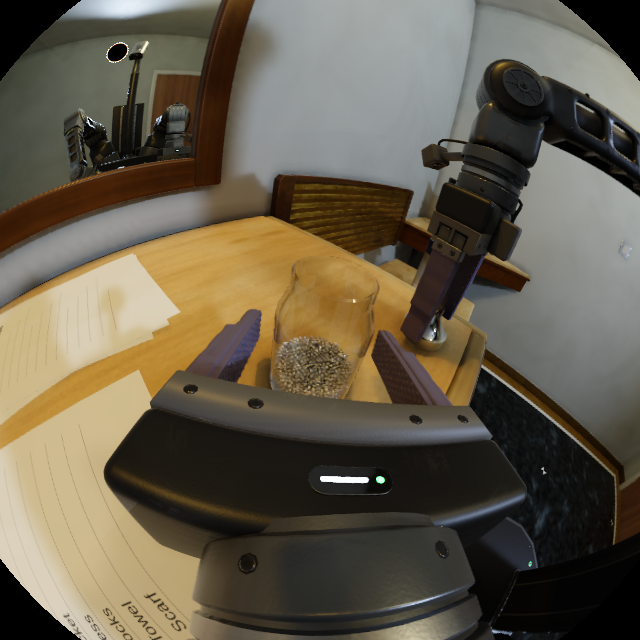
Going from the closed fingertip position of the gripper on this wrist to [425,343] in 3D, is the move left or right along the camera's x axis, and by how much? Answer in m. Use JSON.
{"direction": "right", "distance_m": 0.120}

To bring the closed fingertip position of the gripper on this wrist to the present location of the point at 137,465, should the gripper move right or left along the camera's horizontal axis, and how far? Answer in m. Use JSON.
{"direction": "left", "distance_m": 0.037}

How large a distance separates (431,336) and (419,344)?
1.7 centimetres

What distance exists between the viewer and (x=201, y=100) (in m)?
0.248

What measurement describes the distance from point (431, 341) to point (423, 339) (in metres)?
0.010

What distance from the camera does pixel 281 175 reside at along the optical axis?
492mm

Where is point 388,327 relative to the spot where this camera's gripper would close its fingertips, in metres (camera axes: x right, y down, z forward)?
(0.082, -0.002, 0.090)

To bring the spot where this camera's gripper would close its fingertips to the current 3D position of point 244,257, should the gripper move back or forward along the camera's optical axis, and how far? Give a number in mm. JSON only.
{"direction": "forward", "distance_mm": 161}

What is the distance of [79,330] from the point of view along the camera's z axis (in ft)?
0.558

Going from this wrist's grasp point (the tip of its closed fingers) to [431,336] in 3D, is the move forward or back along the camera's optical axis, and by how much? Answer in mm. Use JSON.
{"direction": "forward", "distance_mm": 66}

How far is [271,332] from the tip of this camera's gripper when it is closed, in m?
0.068

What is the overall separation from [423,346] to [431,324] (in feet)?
0.087

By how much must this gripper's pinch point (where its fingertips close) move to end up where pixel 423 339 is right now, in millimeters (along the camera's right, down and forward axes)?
(116, 11, 65)

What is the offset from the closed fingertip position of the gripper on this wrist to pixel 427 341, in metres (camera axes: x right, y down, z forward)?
(0.121, 0.013, 0.064)

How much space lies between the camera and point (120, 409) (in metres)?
0.133

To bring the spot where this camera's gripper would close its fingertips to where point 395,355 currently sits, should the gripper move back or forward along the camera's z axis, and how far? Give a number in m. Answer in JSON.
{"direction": "back", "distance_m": 0.041}

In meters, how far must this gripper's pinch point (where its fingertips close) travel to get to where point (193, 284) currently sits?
0.189

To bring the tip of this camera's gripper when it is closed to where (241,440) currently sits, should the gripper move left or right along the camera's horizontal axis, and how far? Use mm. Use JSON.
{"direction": "left", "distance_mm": 17}

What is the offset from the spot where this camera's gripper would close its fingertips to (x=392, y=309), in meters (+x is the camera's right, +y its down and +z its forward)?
(0.097, -0.025, 0.123)

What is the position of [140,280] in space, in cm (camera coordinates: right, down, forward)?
(-24.0, -5.3, 25.7)
